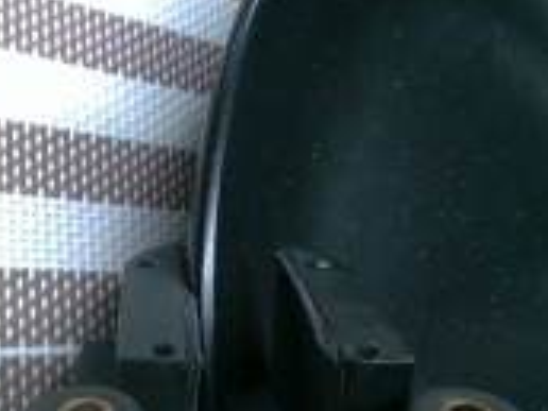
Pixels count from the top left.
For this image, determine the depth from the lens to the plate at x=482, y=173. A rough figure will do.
0.18 meters or so.
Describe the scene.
A large dark, rounded pan or dish with a shiny rim fills the right side of the view, next to a woven mat with brown and white stripes. Two black gripper fingers reach in from the bottom, one on each side of the rim.
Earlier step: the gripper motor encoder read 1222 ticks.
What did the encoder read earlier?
The gripper motor encoder read 1222 ticks.
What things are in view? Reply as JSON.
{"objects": ["dark round pan or dish", "striped woven mat", "black gripper fingers"]}
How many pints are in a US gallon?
There are 8 pints in a US gallon.
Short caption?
Gripper at a dark pan's rim
